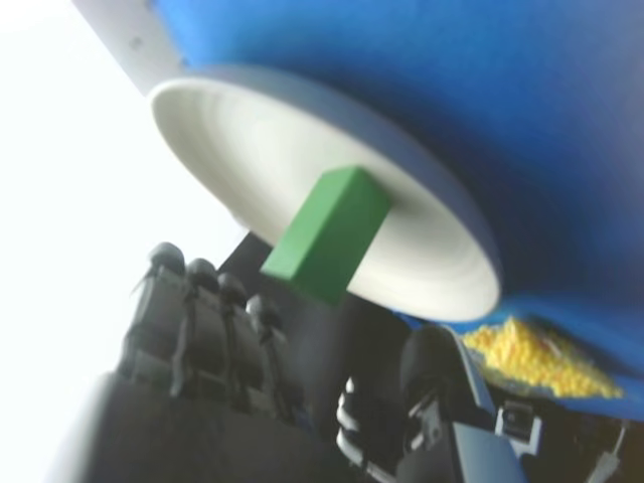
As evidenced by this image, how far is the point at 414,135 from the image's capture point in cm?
10.2
